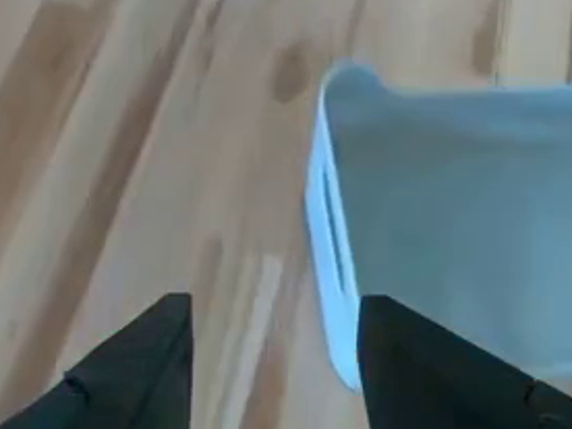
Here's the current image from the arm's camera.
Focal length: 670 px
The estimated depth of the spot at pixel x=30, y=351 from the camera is 30.5cm.
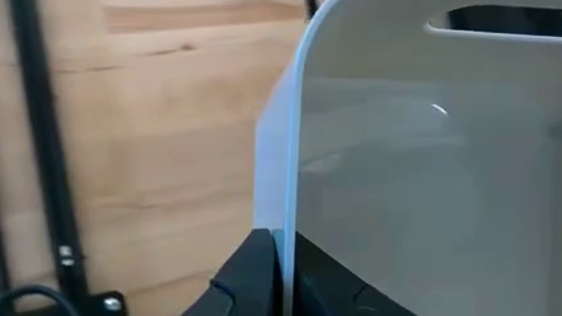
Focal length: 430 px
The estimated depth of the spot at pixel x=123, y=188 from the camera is 35.0cm.
